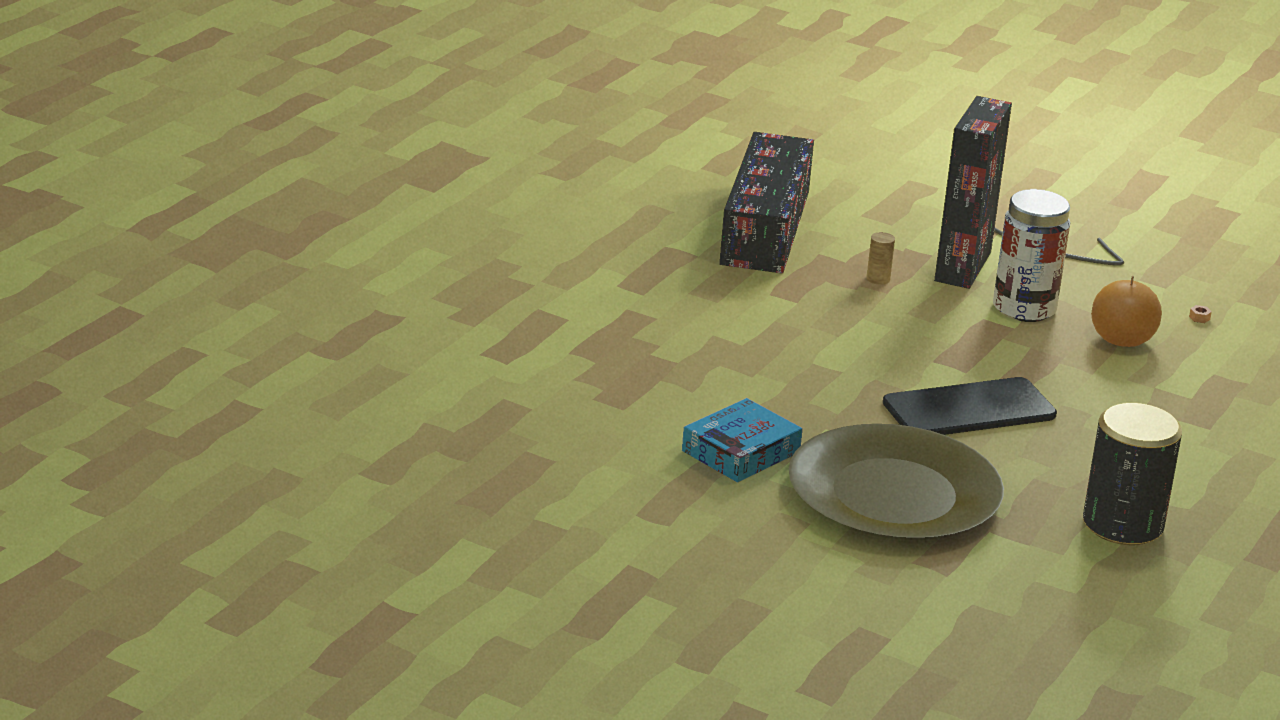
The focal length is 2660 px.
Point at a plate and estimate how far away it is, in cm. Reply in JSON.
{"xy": [896, 480], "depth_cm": 246.5}
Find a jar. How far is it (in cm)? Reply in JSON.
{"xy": [1032, 255], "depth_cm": 272.0}
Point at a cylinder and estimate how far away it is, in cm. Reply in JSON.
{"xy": [880, 258], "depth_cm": 280.2}
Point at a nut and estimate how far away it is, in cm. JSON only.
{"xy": [1200, 314], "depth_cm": 278.1}
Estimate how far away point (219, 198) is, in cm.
290.1
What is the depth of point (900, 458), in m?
2.50
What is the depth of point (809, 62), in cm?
333.7
